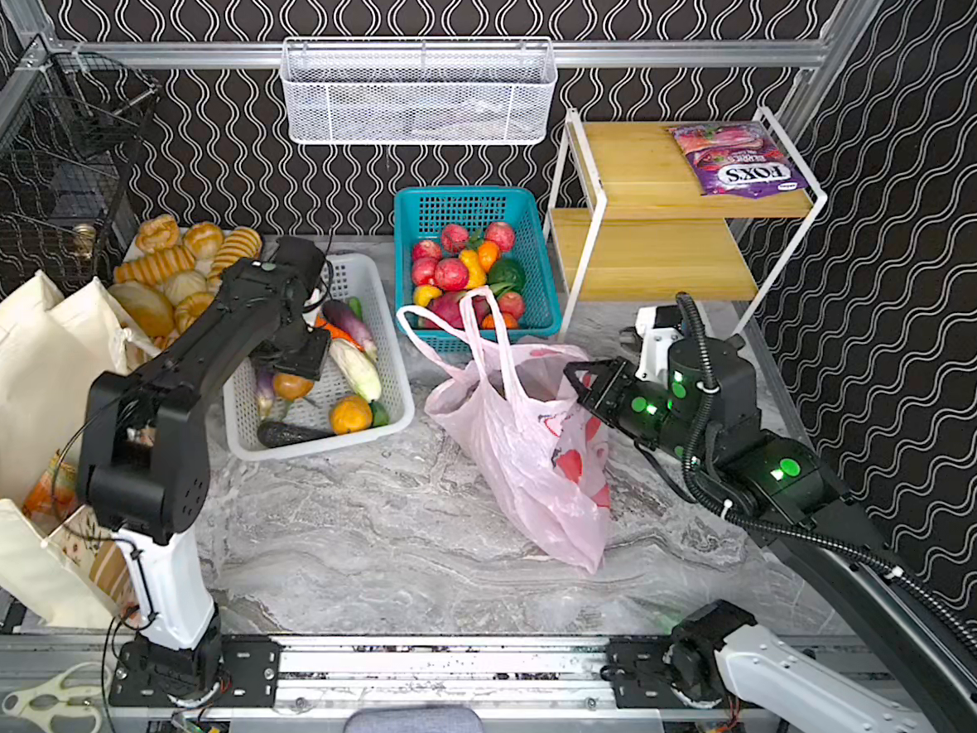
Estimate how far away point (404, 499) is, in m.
0.90
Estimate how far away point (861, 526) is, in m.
0.48
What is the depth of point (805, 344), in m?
1.03
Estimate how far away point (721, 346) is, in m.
0.55
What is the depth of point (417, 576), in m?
0.84
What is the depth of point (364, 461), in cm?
94.0
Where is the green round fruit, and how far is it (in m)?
(505, 273), 1.095 m
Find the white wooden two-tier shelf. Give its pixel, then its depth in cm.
(642, 210), 80.5 cm
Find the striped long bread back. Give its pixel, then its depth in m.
(151, 267), 1.132 m
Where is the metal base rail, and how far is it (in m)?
(548, 673), 0.768 m
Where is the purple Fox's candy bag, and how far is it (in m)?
(743, 157), 0.822 m
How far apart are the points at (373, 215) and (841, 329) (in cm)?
80.4
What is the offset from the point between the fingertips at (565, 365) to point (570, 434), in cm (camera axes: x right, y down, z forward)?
1.7, 9.1, 4.4
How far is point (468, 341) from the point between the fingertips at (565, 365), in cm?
12.3
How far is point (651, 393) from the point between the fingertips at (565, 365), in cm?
12.9
